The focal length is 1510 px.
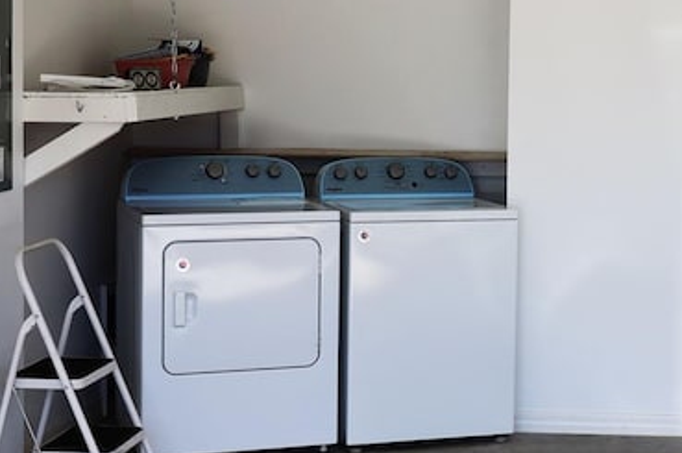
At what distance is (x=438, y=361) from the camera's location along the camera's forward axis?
6001 millimetres

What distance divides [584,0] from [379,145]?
1.26 meters

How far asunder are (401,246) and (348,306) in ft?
1.02

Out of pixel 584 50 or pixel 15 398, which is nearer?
pixel 15 398

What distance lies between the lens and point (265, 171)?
20.9ft

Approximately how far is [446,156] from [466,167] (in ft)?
0.38

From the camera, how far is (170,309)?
566cm

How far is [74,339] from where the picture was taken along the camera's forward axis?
6.32 m

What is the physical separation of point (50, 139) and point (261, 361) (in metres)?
1.20

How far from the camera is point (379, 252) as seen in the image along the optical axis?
5.89 m

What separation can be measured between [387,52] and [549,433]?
1911mm

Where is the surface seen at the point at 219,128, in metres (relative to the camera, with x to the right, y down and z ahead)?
(-0.56, -0.45, 6.97)

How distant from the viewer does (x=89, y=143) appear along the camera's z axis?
5.38 m

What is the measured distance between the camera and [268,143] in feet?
22.9

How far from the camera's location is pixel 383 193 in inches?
252

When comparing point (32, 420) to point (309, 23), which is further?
point (309, 23)

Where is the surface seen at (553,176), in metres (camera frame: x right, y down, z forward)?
(0.88, -0.21, 6.22)

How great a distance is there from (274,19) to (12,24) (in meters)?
2.03

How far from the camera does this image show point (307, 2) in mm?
6957

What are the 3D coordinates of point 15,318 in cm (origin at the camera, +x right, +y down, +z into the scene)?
(-113, 32, 529)
